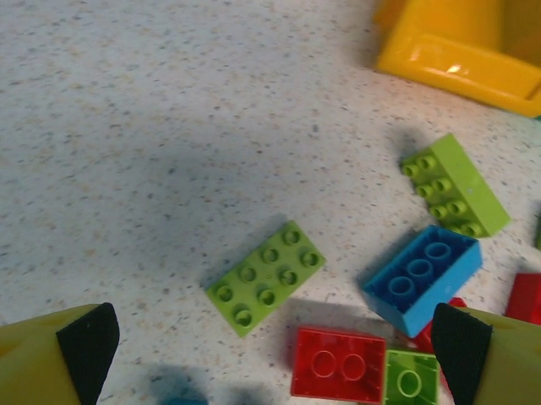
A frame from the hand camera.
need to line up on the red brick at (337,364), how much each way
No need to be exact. 32 mm right and 77 mm down.
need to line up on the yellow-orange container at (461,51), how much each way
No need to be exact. 110 mm right and 65 mm up.
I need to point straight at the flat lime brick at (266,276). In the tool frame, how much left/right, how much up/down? 5 mm left and 45 mm down.
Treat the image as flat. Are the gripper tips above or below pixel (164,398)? Above.
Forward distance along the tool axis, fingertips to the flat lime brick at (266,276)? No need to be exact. Approximately 74 mm.
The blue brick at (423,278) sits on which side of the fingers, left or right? Right.
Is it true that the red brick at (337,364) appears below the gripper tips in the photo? Yes.
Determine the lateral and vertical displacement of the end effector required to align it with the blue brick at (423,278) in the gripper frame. 81 mm right and 45 mm down.
